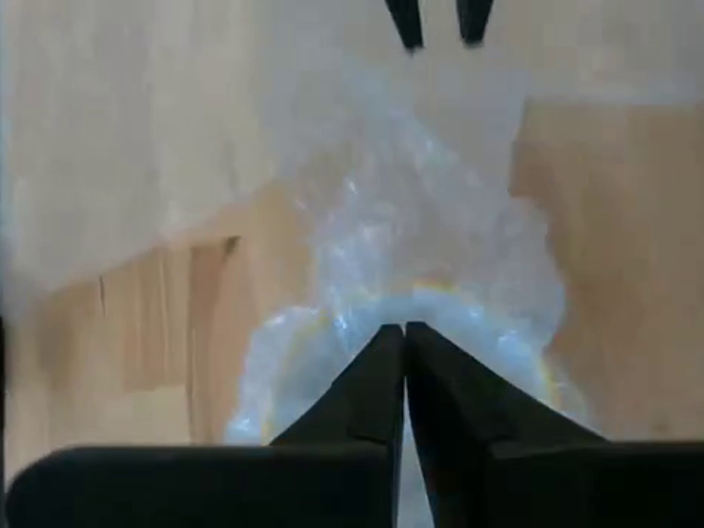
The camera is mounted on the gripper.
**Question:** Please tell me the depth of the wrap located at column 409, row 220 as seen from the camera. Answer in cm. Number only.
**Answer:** 24.0

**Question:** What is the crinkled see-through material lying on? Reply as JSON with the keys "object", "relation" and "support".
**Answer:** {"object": "crinkled see-through material", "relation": "on", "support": "wooden surface"}

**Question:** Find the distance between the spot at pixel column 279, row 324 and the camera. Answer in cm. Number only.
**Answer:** 23.8

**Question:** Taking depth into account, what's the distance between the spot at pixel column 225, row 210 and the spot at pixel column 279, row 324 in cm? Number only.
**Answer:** 6.7

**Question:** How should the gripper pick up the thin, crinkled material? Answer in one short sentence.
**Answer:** Pinch a raised fold gently and lift slowly so it doesn't tear.

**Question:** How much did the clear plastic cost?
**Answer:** The photo can't show what the plastic cost, so I can't tell.

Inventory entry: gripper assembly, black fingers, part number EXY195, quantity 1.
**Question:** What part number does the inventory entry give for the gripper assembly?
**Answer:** Part number EXY195

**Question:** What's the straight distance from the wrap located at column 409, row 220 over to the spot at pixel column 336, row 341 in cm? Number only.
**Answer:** 7.0

